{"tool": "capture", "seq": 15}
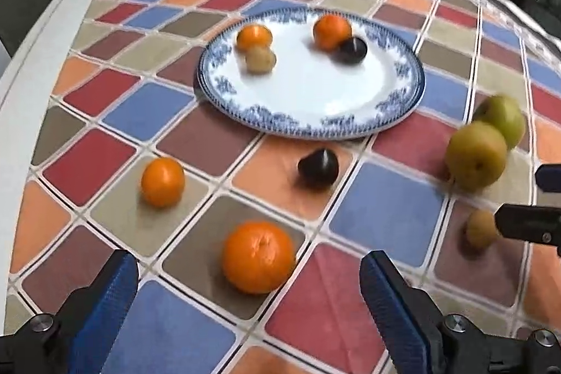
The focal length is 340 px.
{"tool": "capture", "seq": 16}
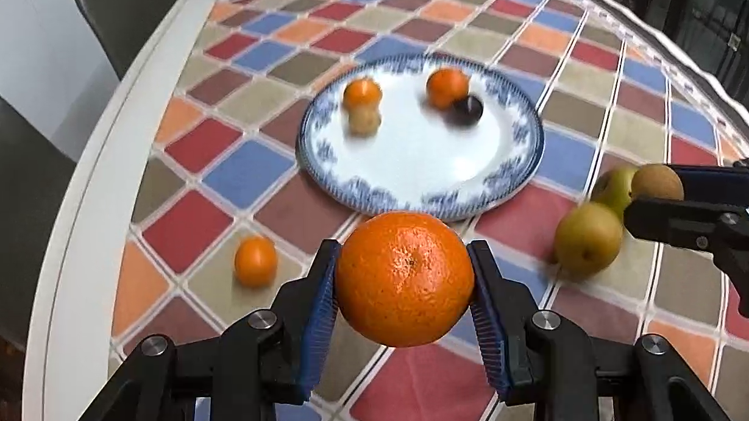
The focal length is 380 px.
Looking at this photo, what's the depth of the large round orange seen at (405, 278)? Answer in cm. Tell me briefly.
8.6 cm or so.
